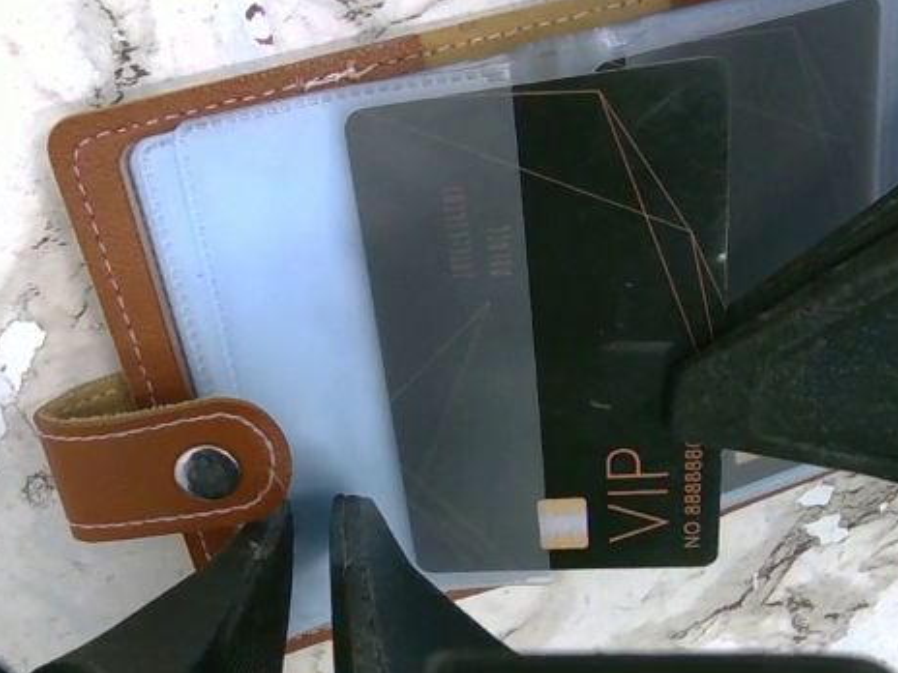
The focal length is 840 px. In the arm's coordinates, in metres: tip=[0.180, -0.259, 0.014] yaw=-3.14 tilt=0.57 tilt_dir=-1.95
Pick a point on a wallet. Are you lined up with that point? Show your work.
Wallet: pixel (250, 325)
Spot straight below the gripper: (303, 495)
Gap right in the image ~ -0.010 m
Gap up in the image ~ 0.035 m
Image right, in the arm's axes = (cos(yaw), sin(yaw)) = (cos(-3.14), sin(-3.14)) = (-1.000, -0.002)
Image up, in the arm's axes = (-sin(yaw), cos(yaw)) = (0.002, -1.000)
Move = gap right * image right + gap up * image up = -0.010 * (-1.000, -0.002) + 0.035 * (0.002, -1.000) = (0.010, -0.035) m
Goal = tip + move = (0.180, -0.259) + (0.010, -0.035) = (0.190, -0.294) m
Length of the move = sqrt(0.010**2 + (-0.035)**2) = 0.036 m
Lined up (within 0.02 m)? 0.036 >= 0.02, so no
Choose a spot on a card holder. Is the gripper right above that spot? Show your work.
Card holder: pixel (130, 426)
Spot straight below the gripper: (303, 495)
Gap right in the image ~ -0.030 m
Gap up in the image ~ 0.024 m
Image right, in the arm's axes = (cos(yaw), sin(yaw)) = (cos(-3.14), sin(-3.14)) = (-1.000, -0.002)
Image up, in the arm's axes = (-sin(yaw), cos(yaw)) = (0.002, -1.000)
Move = gap right * image right + gap up * image up = -0.030 * (-1.000, -0.002) + 0.024 * (0.002, -1.000) = (0.030, -0.024) m
Goal = tip + move = (0.180, -0.259) + (0.030, -0.024) = (0.210, -0.283) m
Length of the move = sqrt(0.030**2 + (-0.024)**2) = 0.038 m
Lined up (within 0.02 m)? 0.038 >= 0.02, so no
